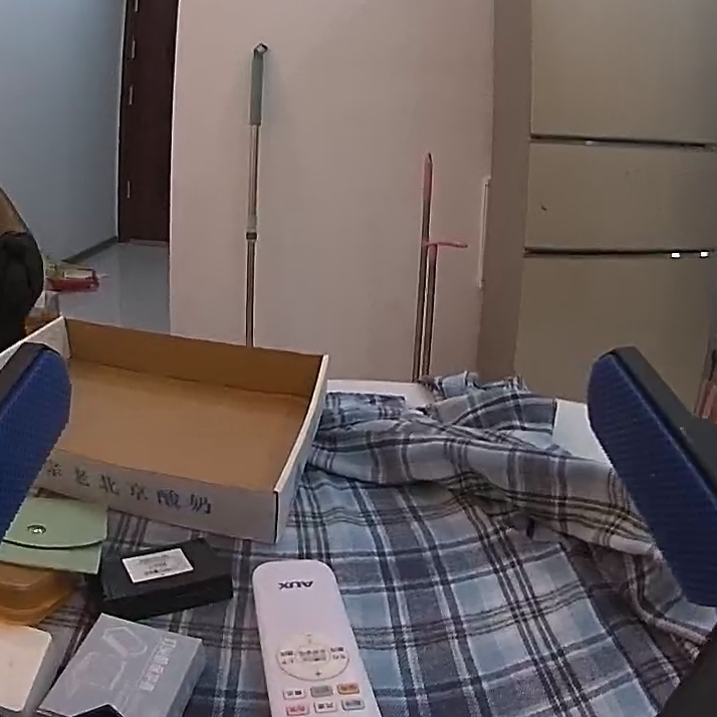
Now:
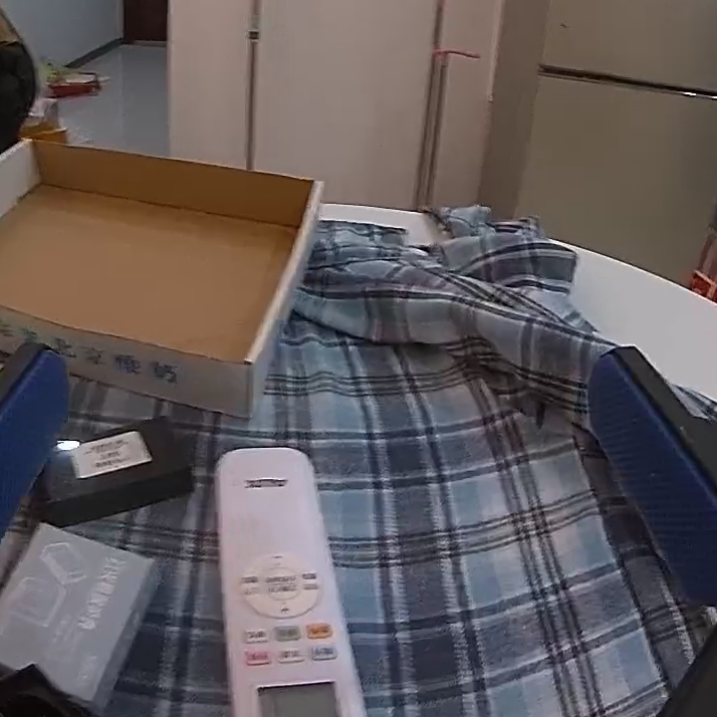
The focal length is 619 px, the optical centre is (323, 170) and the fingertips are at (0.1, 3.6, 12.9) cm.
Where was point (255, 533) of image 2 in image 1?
[289, 620]
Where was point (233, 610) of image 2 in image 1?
[273, 676]
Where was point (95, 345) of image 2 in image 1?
[138, 481]
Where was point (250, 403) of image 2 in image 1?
[276, 531]
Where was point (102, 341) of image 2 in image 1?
[144, 477]
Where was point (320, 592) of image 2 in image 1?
[348, 661]
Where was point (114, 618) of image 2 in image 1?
[170, 682]
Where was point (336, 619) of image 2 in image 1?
[363, 682]
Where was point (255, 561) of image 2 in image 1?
[290, 640]
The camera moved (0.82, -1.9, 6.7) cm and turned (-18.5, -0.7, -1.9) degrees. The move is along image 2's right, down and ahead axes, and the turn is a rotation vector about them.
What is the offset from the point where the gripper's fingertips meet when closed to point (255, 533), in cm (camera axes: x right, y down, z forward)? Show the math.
Same point in image 1: (289, 620)
Lens distortion: too large to triangulate
Depth by eye ≈ 20.4 cm
Right of the camera ≈ -2.6 cm
Down from the camera ≈ 13.7 cm
From the fingertips = (right, down, depth) - fingertips = (-2.6, 13.7, 20.4) - (0.1, 3.6, 12.9) = (-2.7, 10.1, 7.5) cm
Between the fingers? no
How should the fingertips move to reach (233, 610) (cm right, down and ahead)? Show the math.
Same point in image 1: (273, 676)
Lens distortion: too large to triangulate
Depth by eye ≈ 17.1 cm
Right of the camera ≈ -3.1 cm
Down from the camera ≈ 15.0 cm
From the fingertips = (right, down, depth) - fingertips = (-3.1, 15.0, 17.1) - (0.1, 3.6, 12.9) = (-3.2, 11.4, 4.2) cm
Between the fingers? no
